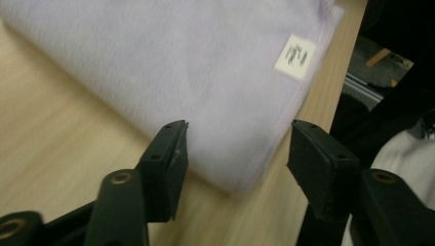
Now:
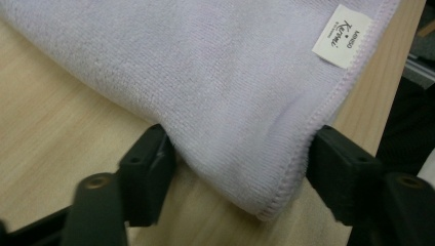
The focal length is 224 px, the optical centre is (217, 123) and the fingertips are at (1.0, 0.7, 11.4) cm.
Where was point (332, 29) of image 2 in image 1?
[288, 51]
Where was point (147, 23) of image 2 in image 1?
[147, 49]
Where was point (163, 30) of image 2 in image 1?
[159, 55]
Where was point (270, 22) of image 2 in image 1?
[239, 48]
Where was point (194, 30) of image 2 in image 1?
[181, 56]
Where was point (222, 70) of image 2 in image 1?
[203, 87]
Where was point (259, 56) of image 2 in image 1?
[230, 74]
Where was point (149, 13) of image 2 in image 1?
[148, 42]
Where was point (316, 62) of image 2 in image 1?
[277, 76]
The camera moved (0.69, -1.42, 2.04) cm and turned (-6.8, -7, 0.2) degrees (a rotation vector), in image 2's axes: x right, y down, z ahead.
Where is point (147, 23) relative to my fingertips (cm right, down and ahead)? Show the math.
Same point in image 1: (147, 49)
Lens distortion: small
Corrected for the turn = (147, 49) rotated by (6.8, 7, -0.2) degrees = (173, 21)
Parallax in x = 173 − 147 = 26 px
Pixels from centre = 173 − 217 = -44 px
Depth = (focal length × move right − pixels from centre × move ahead) ÷ parallax = (224 × 0.69 − (-44) × 2.04) ÷ 26 = (154.56 − (-89.76)) ÷ 26 = 244.32 ÷ 26 = 9.4 cm
Right of the camera = (x − centre x) × depth ÷ focal length = (147 − 217) × 9.4 ÷ 224 = -2.9 cm
Down from the camera = (y − centre y) × depth ÷ focal length = (23 − 123) × 9.4 ÷ 224 = -4.2 cm
Offset = (right, down, depth) − fingertips = (-2.9, -4.2, 9.4) − (1.0, 0.7, 11.4) = (-3.9, -4.9, -2.0) cm
Between the fingers? no
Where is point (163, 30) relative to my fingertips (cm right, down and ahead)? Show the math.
Same point in image 1: (159, 55)
Lens distortion: small
Corrected for the turn = (159, 55) rotated by (6.8, 7, -0.2) degrees = (185, 27)
Parallax in x = 185 − 163 = 22 px
Pixels from centre = 185 − 217 = -32 px
Depth = (focal length × move right − pixels from centre × move ahead) ÷ parallax = (224 × 0.69 − (-32) × 2.04) ÷ 22 = (154.56 − (-65.28)) ÷ 22 = 219.84 ÷ 22 = 10.0 cm
Right of the camera = (x − centre x) × depth ÷ focal length = (163 − 217) × 10.0 ÷ 224 = -2.4 cm
Down from the camera = (y − centre y) × depth ÷ focal length = (30 − 123) × 10.0 ÷ 224 = -4.2 cm
Offset = (right, down, depth) − fingertips = (-2.4, -4.2, 10.0) − (1.0, 0.7, 11.4) = (-3.4, -4.9, -1.4) cm
Between the fingers? no
